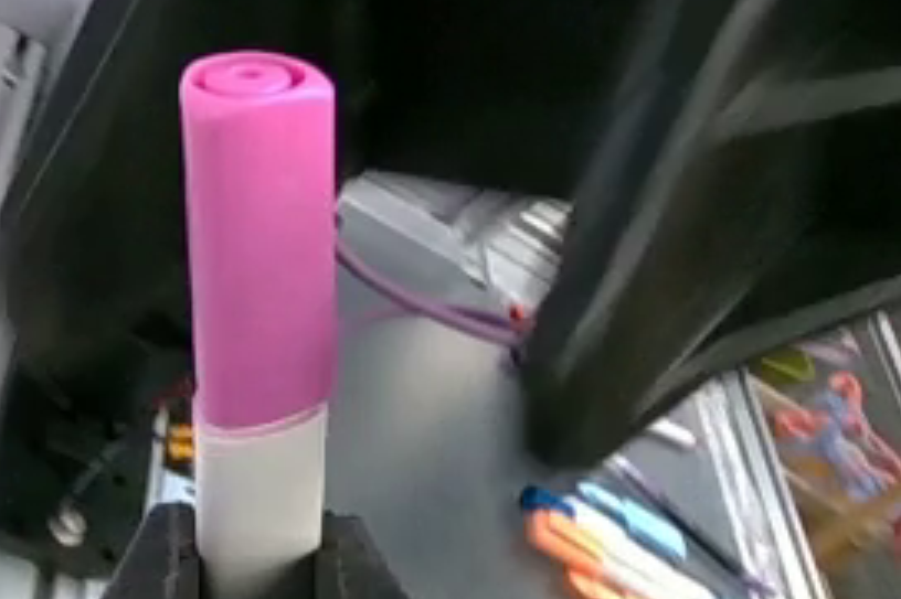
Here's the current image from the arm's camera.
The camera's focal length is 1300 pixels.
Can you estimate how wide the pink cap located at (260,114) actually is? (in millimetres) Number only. 12
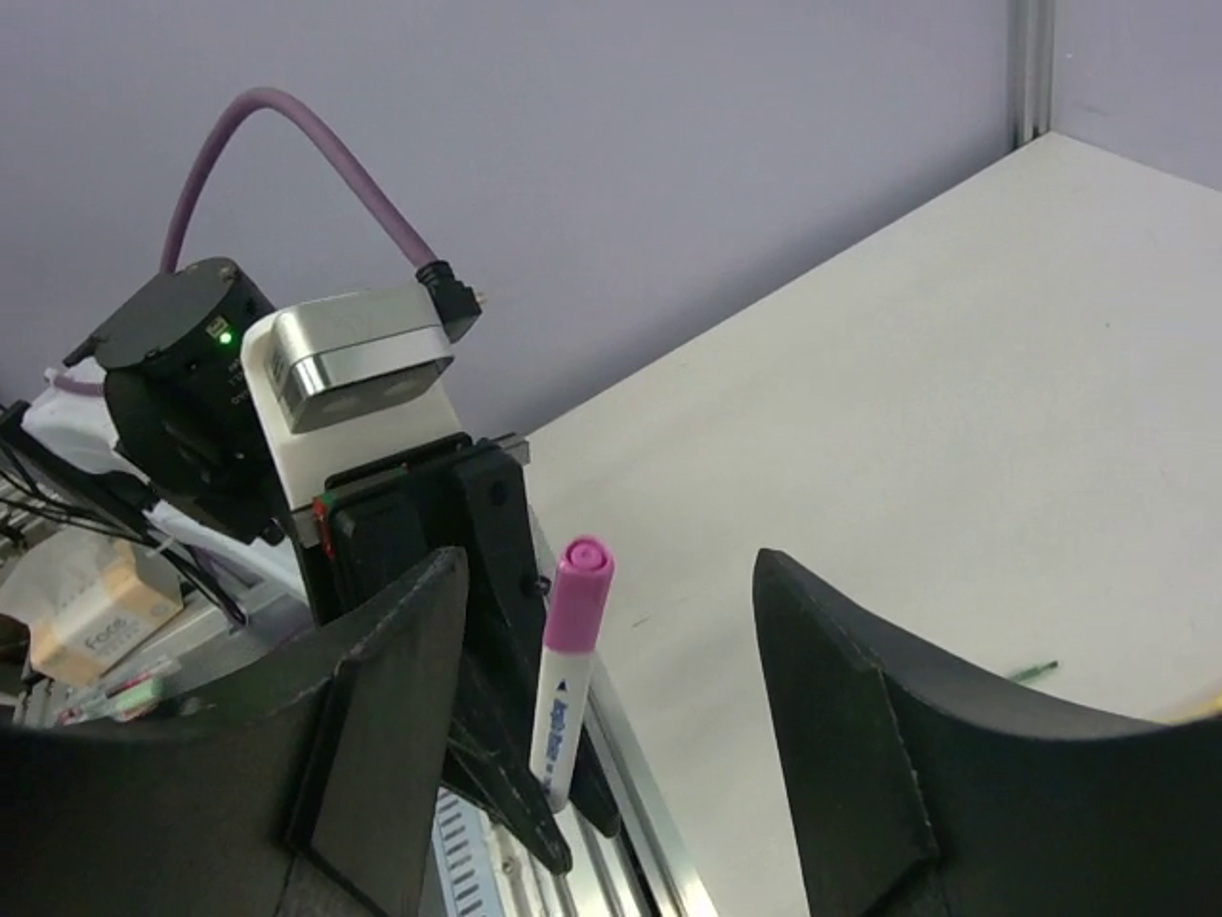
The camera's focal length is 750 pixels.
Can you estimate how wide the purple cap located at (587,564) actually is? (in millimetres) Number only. 12
